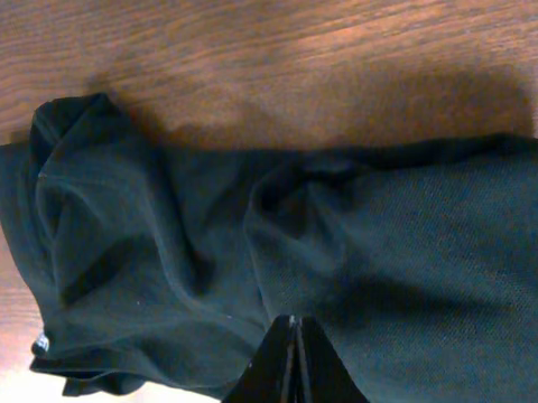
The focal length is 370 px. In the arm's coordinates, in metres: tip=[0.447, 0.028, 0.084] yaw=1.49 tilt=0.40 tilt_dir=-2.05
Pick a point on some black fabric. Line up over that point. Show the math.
Black fabric: at (414, 242)
Where the gripper would land: (341, 261)
Gap right in the picture ~ 0.025 m
Gap up in the picture ~ 0.010 m
Picture right, in the arm's axes = (cos(yaw), sin(yaw)) = (cos(1.49), sin(1.49)) = (0.081, 0.997)
Picture up, in the arm's axes = (-sin(yaw), cos(yaw)) = (-0.997, 0.081)
Move = gap right * picture right + gap up * picture up = 0.025 * (0.081, 0.997) + 0.010 * (-0.997, 0.081) = (-0.008, 0.026) m
Goal = tip + move = (0.447, 0.028) + (-0.008, 0.026) = (0.439, 0.054) m
Length of the move = sqrt((-0.008)**2 + 0.026**2) = 0.027 m
Lined up before the move (within 0.02 m)? 0.027 >= 0.02, so no
